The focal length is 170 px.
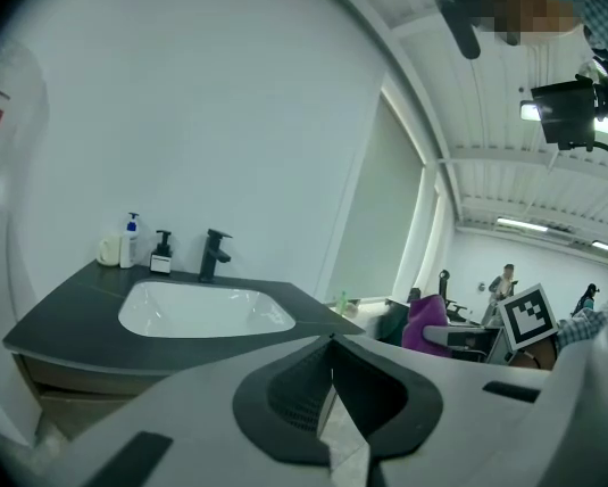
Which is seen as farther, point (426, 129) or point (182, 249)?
point (426, 129)

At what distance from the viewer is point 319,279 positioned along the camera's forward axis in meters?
1.034

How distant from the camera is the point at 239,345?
330 mm

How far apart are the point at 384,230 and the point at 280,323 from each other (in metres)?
1.551

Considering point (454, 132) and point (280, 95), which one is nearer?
point (280, 95)

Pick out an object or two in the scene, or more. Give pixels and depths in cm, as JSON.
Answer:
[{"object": "black tap", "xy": [215, 257], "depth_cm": 60.9}]

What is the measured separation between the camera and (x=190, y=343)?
11.14 inches

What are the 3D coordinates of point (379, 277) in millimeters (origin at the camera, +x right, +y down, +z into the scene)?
(848, 383, 1809)

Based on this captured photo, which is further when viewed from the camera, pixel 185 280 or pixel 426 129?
pixel 426 129

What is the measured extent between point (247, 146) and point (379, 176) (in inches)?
49.62

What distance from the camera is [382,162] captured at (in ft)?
4.829

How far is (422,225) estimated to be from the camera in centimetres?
221.6

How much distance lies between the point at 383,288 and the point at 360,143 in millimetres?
1675

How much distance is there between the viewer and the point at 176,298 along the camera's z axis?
49.9 centimetres

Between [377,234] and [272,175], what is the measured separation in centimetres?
126.3

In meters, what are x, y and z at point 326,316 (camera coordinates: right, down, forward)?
(0.078, 0.265, 0.584)

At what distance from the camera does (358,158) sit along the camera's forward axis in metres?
1.037

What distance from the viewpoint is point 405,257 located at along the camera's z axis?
7.302ft
